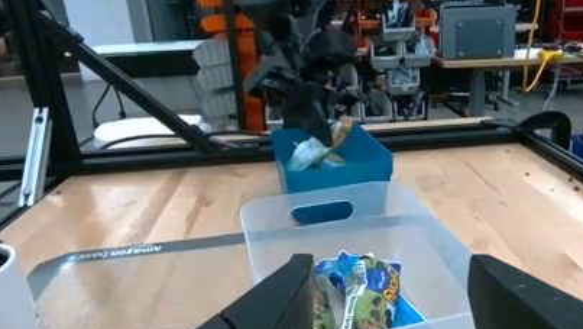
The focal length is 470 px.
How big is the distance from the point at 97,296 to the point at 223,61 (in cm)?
221.2

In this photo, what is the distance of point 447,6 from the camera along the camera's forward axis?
7.212ft

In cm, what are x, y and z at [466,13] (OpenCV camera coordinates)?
(82.0, -70.3, 214.9)

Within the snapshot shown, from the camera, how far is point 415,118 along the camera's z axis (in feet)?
7.883

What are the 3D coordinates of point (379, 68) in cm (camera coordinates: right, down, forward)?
(44.4, -47.3, 233.1)

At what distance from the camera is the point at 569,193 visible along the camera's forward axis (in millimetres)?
537

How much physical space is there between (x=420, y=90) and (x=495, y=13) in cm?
49.6

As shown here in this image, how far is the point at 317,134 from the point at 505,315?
51.2cm

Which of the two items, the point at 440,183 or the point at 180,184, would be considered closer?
the point at 440,183

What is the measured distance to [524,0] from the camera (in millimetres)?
3384

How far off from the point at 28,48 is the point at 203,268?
1.417 ft

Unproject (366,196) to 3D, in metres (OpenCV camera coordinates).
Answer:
(0.079, 0.033, 0.480)

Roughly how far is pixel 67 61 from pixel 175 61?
287.3 centimetres

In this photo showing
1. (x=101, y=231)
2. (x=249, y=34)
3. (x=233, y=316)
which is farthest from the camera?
(x=249, y=34)

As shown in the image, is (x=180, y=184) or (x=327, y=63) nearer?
(x=327, y=63)

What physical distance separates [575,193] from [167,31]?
4844 millimetres

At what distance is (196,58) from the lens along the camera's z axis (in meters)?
2.555

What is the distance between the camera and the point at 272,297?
8.1 centimetres

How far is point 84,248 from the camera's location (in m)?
0.519

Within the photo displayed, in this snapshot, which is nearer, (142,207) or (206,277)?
(206,277)

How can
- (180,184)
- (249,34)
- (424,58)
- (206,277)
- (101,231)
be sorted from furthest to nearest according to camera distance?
(249,34), (424,58), (180,184), (101,231), (206,277)

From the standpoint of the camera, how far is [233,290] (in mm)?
415

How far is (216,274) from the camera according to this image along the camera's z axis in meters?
0.441
